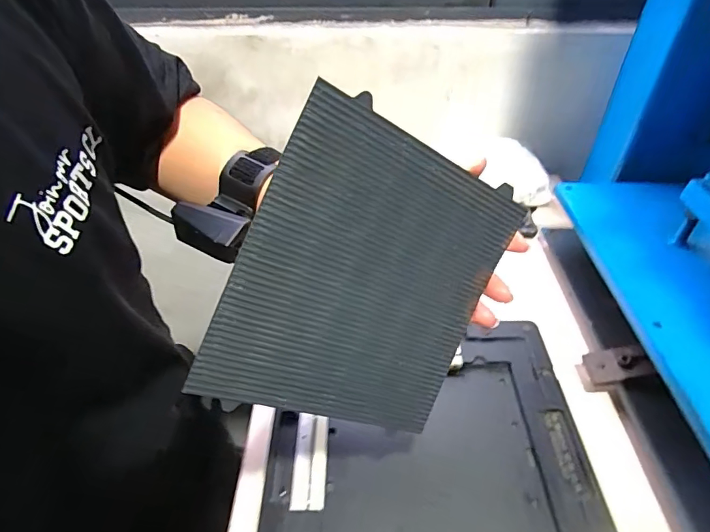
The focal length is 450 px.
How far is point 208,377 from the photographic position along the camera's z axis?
0.26 metres

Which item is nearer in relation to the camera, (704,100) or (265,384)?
(265,384)

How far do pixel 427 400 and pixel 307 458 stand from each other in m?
0.13

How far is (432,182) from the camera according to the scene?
0.941ft

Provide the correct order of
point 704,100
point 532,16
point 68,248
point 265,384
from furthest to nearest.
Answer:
point 532,16
point 704,100
point 265,384
point 68,248

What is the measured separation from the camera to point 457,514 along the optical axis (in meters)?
0.36

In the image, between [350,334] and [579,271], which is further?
[579,271]

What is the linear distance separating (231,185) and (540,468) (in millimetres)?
349

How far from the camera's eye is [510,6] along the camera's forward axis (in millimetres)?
712

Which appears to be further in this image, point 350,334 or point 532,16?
point 532,16

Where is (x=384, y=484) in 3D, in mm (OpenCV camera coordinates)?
(25, 186, 381)

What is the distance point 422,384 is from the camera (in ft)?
1.09

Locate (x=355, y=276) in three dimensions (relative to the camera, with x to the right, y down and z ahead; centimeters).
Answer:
(0.0, 0.6, 28.7)

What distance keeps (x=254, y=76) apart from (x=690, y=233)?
2.143 ft

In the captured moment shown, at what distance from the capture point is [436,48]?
705 millimetres

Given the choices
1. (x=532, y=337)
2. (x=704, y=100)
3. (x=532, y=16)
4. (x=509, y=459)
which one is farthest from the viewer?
(x=532, y=16)

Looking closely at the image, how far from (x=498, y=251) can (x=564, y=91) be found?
51.7 cm

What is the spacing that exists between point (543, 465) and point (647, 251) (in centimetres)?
28.8

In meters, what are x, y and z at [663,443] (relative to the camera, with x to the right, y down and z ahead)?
(0.308, 0.178, 0.448)

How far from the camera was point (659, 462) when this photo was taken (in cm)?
44.4

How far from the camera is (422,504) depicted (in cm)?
36.8

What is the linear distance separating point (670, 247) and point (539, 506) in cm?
34.4

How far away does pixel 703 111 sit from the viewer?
574 mm
